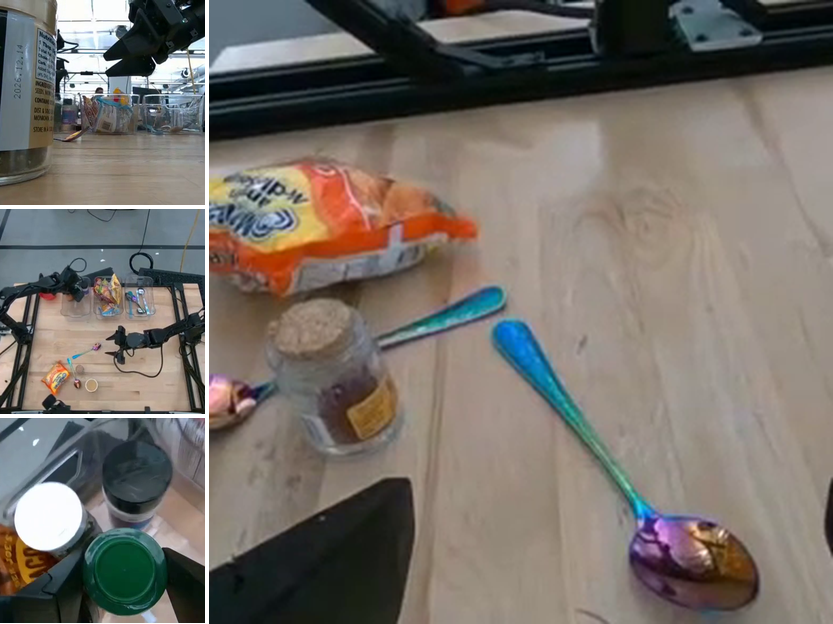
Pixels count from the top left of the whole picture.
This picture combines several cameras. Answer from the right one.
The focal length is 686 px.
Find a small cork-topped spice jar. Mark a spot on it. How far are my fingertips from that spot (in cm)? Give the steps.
Where the fingertips would meet: at (617, 500), depth ≈ 10.9 cm
Small cork-topped spice jar: at (329, 372), depth ≈ 24.9 cm
Ahead = object depth - fingertip depth = 24.9 - 10.9 = 14.0 cm
Right of the fingertips ≈ -9.2 cm
Down from the fingertips ≈ -2.3 cm
Distance = sqrt(ahead^2 + right^2 + down^2) = sqrt(14.0^2 + (-9.2)^2 + (-2.3)^2) = 16.9 cm
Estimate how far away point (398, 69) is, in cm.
47.5
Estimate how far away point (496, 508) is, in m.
0.255
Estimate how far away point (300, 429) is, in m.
0.291
